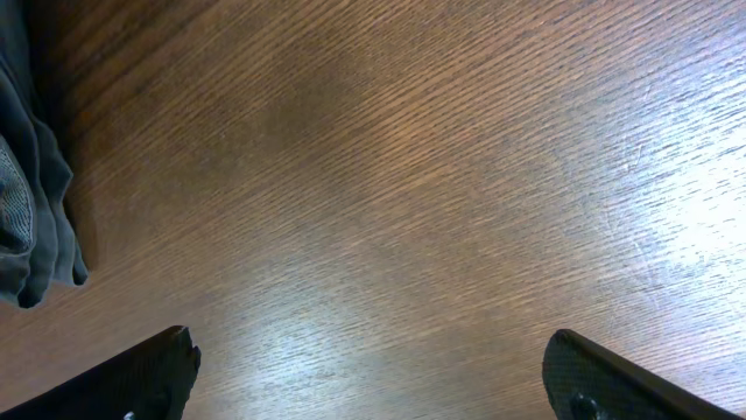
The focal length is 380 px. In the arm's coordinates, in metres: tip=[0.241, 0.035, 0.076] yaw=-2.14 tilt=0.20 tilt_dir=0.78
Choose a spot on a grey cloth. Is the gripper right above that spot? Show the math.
Grey cloth: at (40, 249)
Going straight down, the gripper lands at: (408, 212)
Error right in the image ~ -0.212 m
Error up in the image ~ -0.037 m
Image right, in the arm's axes = (cos(yaw), sin(yaw)) = (cos(-2.14), sin(-2.14)) = (-0.539, -0.842)
Image up, in the arm's axes = (-sin(yaw), cos(yaw)) = (0.842, -0.539)
Move = error right * image right + error up * image up = -0.212 * (-0.539, -0.842) + (-0.037) * (0.842, -0.539) = (0.083, 0.198) m
New position = tip + move = (0.241, 0.035) + (0.083, 0.198) = (0.324, 0.233) m
Length of the move = sqrt(0.083**2 + 0.198**2) = 0.215 m
Lined up (within 0.02 m)? 0.215 >= 0.02, so no
